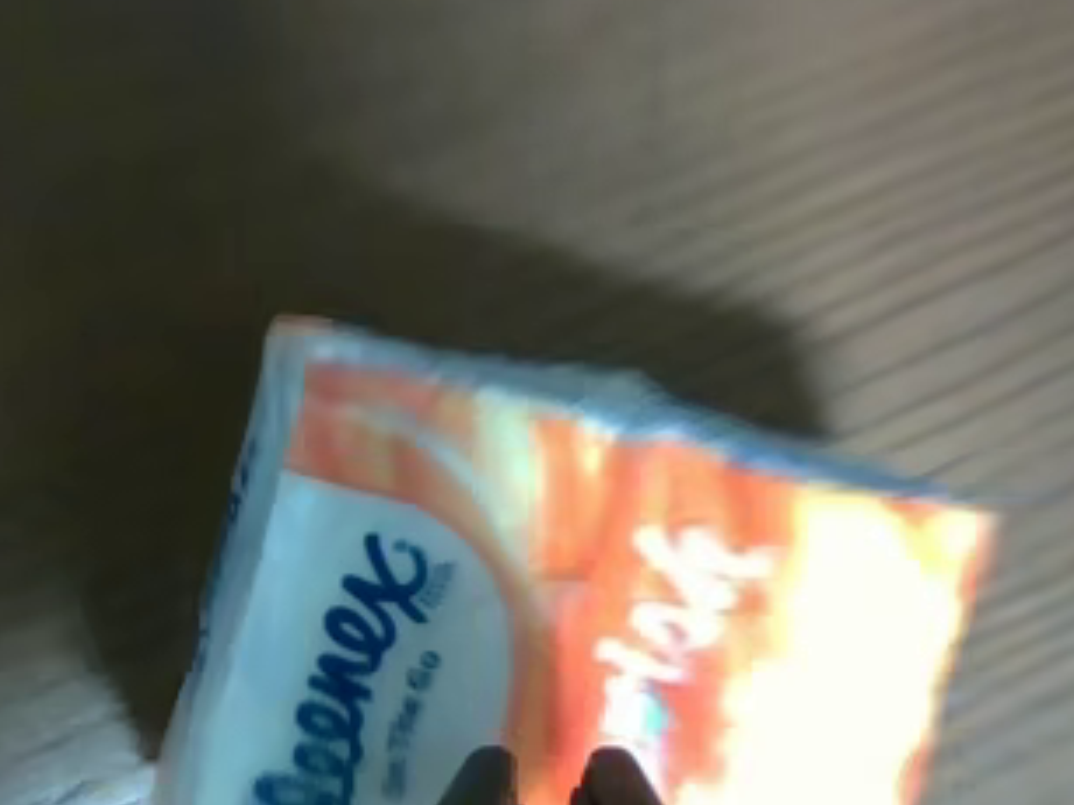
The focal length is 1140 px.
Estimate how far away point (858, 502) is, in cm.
10.8
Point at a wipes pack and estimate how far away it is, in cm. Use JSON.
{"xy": [554, 568], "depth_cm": 10.1}
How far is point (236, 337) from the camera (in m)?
0.117
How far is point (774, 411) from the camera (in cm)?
13.8
